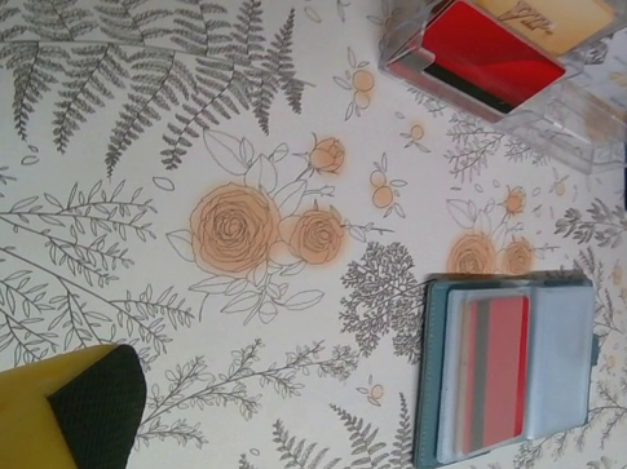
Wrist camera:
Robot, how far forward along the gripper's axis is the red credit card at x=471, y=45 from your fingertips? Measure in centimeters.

18.8cm.

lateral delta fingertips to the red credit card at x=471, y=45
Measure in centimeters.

4.5cm right.

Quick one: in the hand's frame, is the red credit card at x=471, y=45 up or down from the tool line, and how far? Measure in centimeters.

2.3cm up.

